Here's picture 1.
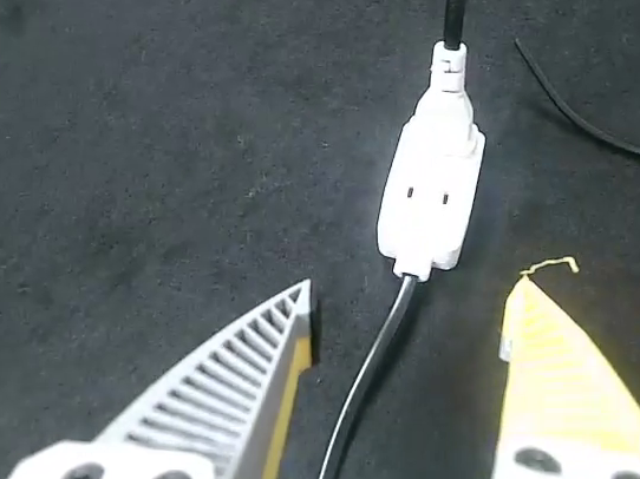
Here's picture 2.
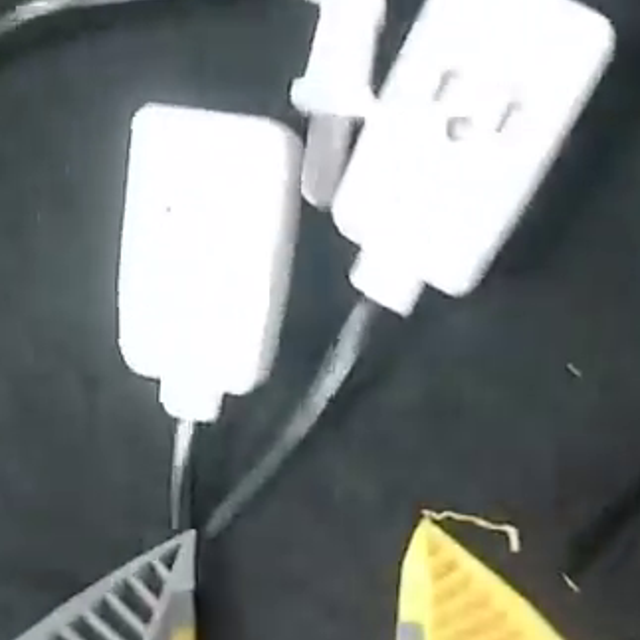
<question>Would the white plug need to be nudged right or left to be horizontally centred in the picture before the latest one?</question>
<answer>left</answer>
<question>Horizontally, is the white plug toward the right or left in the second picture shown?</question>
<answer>left</answer>
